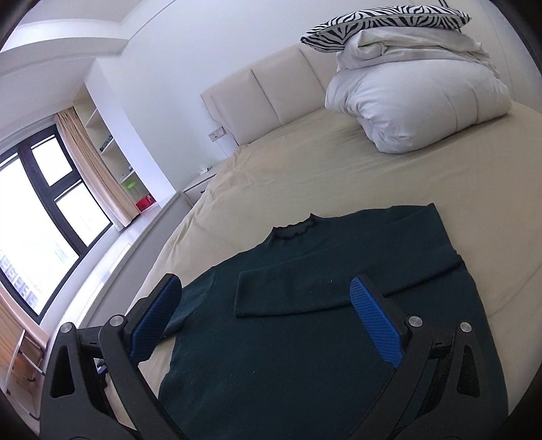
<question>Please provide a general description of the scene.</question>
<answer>The photo shows a bedroom with a garment laid out on a large bed. Bedding and a patterned pillow are piled towards the head of the bed, and a window is visible on the left. The fingers of a gripper appear in the foreground.</answer>
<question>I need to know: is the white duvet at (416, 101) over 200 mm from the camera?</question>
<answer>yes</answer>
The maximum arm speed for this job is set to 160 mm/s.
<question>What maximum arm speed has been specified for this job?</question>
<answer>The maximum arm speed specified for this job is 160 mm/s.</answer>
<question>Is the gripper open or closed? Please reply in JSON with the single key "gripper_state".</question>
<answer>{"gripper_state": "open"}</answer>
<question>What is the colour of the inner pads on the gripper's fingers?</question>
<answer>The inner pads on the gripper's fingers are blue.</answer>
